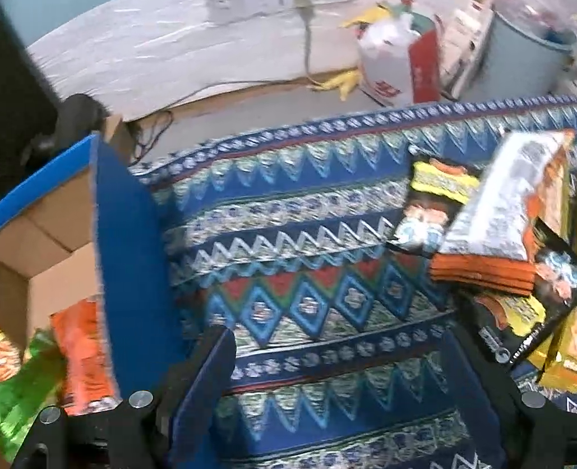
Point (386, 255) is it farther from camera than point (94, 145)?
yep
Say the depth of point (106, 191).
22.0cm
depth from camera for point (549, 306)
18.2cm
